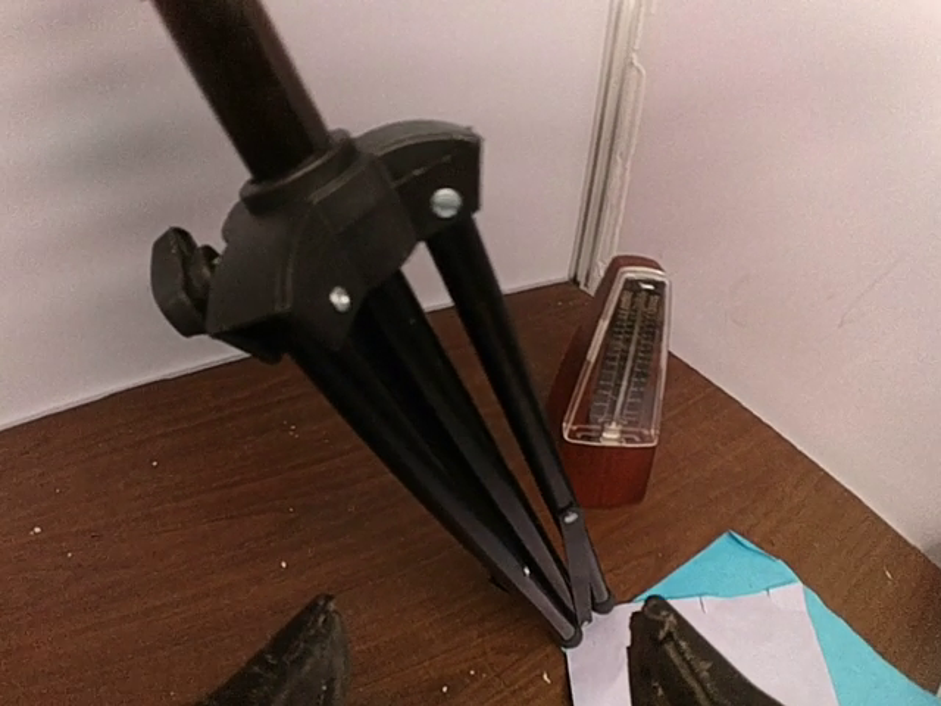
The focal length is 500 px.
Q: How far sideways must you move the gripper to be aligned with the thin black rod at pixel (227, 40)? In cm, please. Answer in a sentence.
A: To line the gripper up with the thin black rod at pixel (227, 40), it needs to move 4.8 cm left.
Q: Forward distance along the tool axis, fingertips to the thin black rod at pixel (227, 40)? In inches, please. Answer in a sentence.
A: To be level with the thin black rod at pixel (227, 40), the gripper must still advance 0.9 in.
